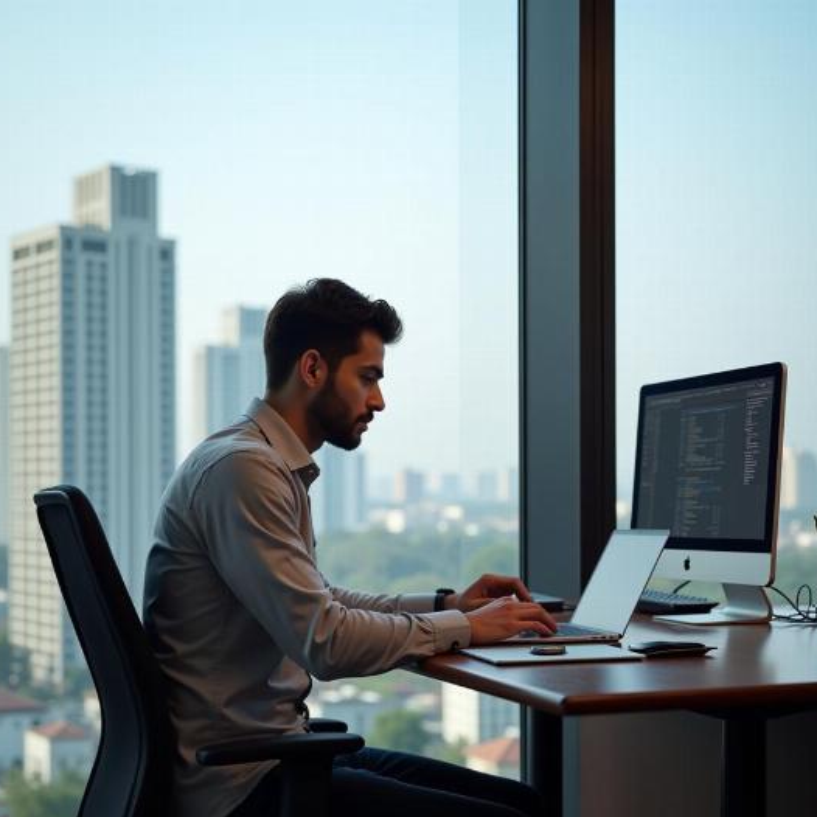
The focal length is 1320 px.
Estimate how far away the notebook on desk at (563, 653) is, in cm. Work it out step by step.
Edge pixels: (468, 657), (634, 652)
Physical span ≈ 25.4 cm
Span in the image = √((634 - 468)² + (657 - 652)²) = 166 px
Depth = focal length · physical span / span in the image = 1320 · 25.4 / 166 = 202.0 cm
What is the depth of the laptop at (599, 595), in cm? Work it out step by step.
Edge pixels: (505, 643), (667, 532)
Physical span ≈ 34.9 cm
Span in the image = √((667 - 505)² + (643 - 532)²) = 196 px
Depth = focal length · physical span / span in the image = 1320 · 34.9 / 196 = 235.0 cm
